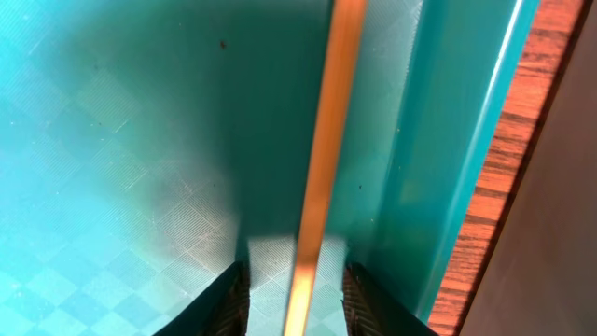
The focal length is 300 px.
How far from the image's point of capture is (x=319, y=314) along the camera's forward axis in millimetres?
102

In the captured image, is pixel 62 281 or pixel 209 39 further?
pixel 62 281

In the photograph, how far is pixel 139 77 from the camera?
75 mm

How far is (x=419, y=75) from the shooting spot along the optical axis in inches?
2.83

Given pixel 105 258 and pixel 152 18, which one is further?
pixel 105 258

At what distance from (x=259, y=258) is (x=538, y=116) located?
0.089 meters

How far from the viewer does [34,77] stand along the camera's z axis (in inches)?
2.94

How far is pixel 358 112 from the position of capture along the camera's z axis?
76 mm

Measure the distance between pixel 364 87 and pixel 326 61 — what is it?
11mm

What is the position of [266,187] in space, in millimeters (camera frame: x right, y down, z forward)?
(-8, 6, 84)

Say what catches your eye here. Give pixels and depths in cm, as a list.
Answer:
- thin wooden stick (326, 121): 7.4 cm
- teal tray (111, 140): 8.1 cm

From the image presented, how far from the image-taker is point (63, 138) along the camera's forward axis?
0.081m

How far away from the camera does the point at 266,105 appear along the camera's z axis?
76 mm

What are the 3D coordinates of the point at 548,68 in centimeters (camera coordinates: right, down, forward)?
(6.5, -2.5, 7.6)

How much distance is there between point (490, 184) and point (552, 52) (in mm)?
37

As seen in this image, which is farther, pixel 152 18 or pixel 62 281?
pixel 62 281

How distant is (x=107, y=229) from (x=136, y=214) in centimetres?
1.1

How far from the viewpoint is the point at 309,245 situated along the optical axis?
0.087 meters
